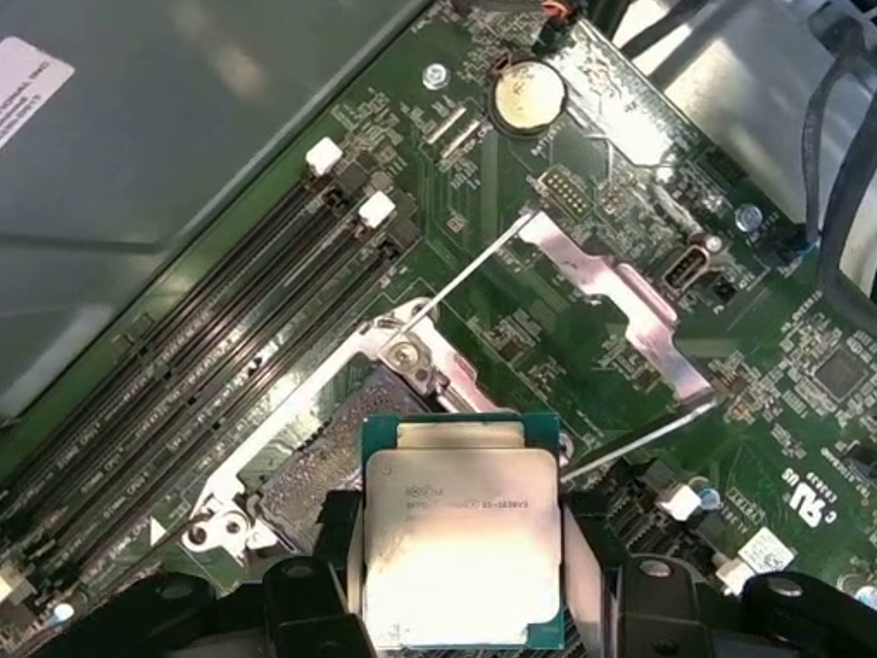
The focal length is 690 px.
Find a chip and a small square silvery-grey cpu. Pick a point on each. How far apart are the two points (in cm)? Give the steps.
Chip: pixel (839, 375), depth ~ 20.0 cm
Small square silvery-grey cpu: pixel (465, 524), depth ~ 15.0 cm
Gap in the image plane ~ 11.6 cm
Depth gap = 20.0 - 15.0 = 5.0 cm
Total distance = sqrt(gap in the image plane**2 + depth gap**2) = sqrt(11.6**2 + 5.0**2) = 12.6 cm
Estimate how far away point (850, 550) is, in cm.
19.9
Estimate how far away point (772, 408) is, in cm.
20.0
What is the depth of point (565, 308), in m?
0.201
